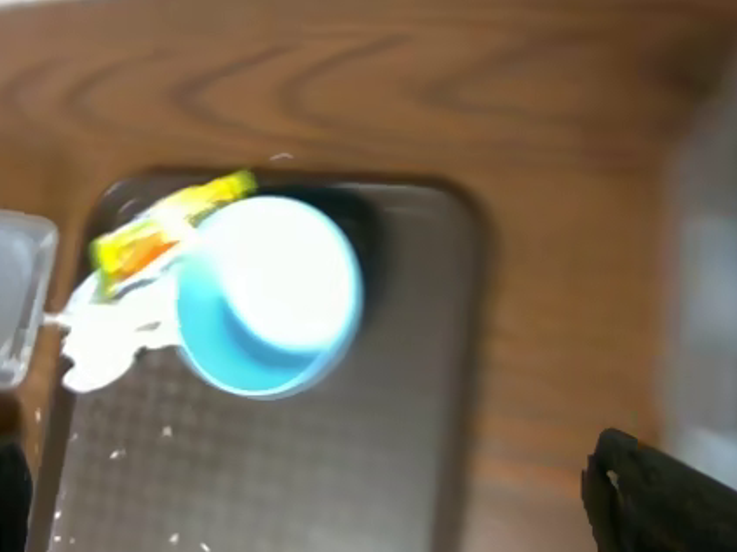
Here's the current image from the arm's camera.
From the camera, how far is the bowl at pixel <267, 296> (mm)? Approximately 379 mm
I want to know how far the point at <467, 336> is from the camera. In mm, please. Approximately 350 mm
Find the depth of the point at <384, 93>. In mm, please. Approximately 392 mm
